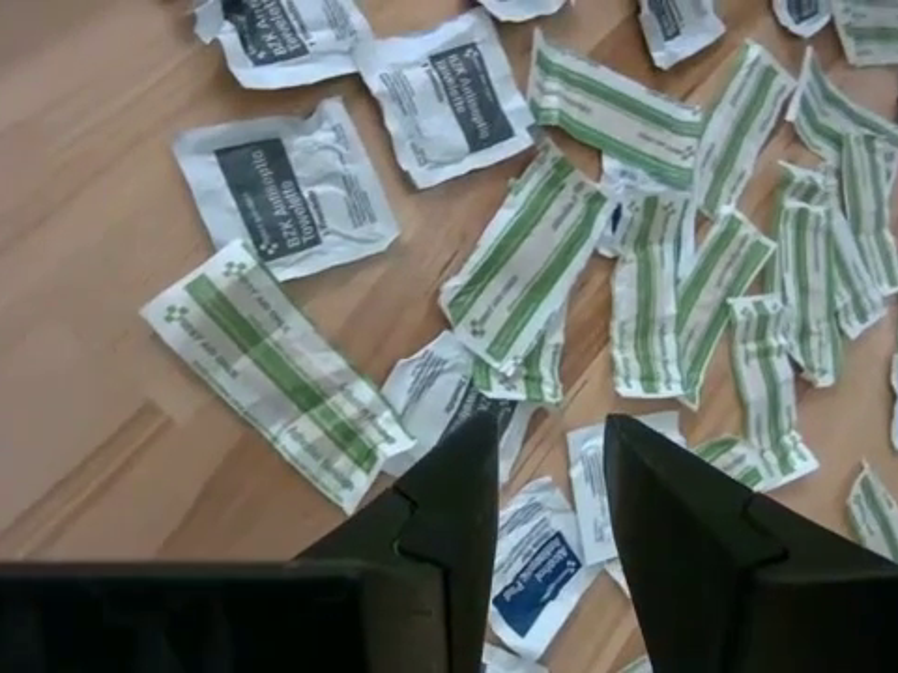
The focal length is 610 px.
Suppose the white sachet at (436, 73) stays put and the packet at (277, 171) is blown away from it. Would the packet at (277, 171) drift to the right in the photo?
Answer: No.
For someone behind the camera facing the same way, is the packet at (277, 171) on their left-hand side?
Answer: Yes.
